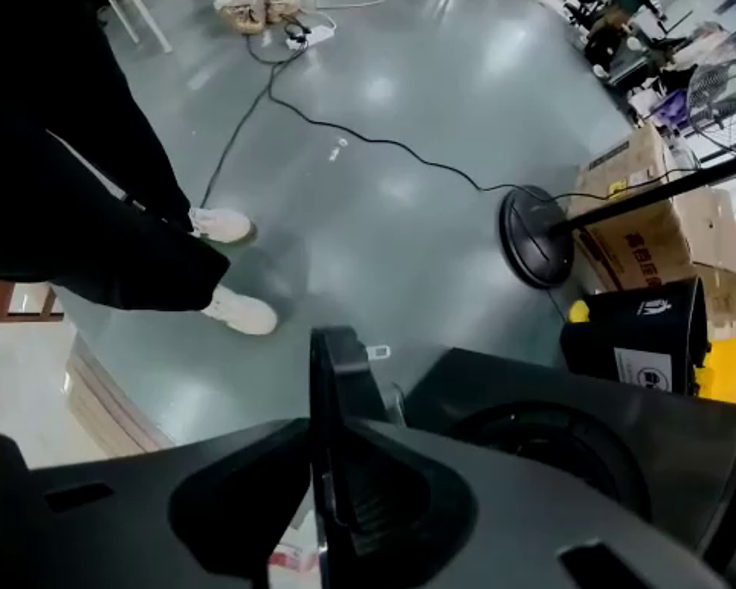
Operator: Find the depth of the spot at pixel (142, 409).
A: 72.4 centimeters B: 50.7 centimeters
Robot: B: 50.7 centimeters
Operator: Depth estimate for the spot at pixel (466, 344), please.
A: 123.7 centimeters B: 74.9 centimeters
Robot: B: 74.9 centimeters
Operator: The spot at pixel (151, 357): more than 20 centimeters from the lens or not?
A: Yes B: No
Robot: A: Yes
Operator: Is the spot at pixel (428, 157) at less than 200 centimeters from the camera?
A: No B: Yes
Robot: B: Yes
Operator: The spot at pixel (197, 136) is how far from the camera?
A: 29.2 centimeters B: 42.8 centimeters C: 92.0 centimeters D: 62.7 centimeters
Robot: D: 62.7 centimeters
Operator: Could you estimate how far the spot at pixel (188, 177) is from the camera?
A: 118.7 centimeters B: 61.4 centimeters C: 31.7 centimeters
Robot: B: 61.4 centimeters
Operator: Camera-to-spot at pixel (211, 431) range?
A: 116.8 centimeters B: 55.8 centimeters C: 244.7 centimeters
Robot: B: 55.8 centimeters
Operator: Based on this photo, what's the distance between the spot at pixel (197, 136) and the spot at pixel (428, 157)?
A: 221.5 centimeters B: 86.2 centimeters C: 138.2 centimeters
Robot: B: 86.2 centimeters
